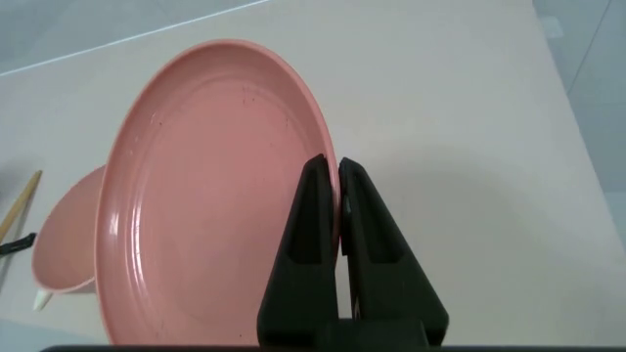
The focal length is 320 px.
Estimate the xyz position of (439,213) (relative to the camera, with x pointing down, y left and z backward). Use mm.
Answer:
(31, -110, -270)

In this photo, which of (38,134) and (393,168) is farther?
(38,134)

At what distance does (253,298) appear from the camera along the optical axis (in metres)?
0.147

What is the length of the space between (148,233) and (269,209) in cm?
8.6

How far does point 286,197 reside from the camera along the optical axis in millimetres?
144

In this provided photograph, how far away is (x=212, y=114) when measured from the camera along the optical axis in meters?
0.169

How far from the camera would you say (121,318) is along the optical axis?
0.174 metres

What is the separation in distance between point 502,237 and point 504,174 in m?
0.058

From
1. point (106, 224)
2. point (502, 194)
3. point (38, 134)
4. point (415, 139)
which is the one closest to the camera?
point (106, 224)

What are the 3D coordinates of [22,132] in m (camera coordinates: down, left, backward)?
(-0.096, 0.601, -0.666)

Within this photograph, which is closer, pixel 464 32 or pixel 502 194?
pixel 502 194

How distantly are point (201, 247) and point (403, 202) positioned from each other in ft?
0.606

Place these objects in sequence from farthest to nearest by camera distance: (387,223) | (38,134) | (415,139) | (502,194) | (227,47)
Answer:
(38,134)
(415,139)
(502,194)
(227,47)
(387,223)

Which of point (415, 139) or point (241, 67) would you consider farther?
point (415, 139)

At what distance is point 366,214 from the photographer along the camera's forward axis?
0.318 feet

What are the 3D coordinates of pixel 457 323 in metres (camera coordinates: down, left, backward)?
(0.102, -0.104, -0.223)

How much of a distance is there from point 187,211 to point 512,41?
378mm

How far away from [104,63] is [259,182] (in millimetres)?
763

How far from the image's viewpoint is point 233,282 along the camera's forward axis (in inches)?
6.09

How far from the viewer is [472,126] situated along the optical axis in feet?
1.002

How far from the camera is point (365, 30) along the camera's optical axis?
0.448 metres

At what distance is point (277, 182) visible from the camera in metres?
0.148

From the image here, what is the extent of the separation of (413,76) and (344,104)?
0.085m
